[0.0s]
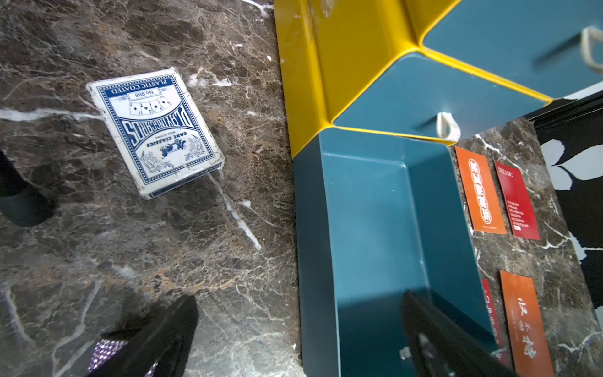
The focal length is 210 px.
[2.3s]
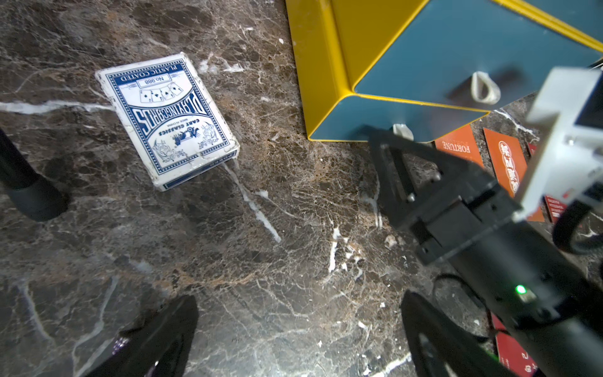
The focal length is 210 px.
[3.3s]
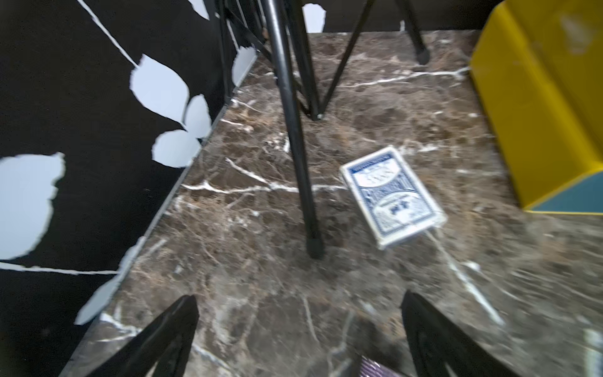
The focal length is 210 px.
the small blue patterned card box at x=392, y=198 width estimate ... 0.067 m
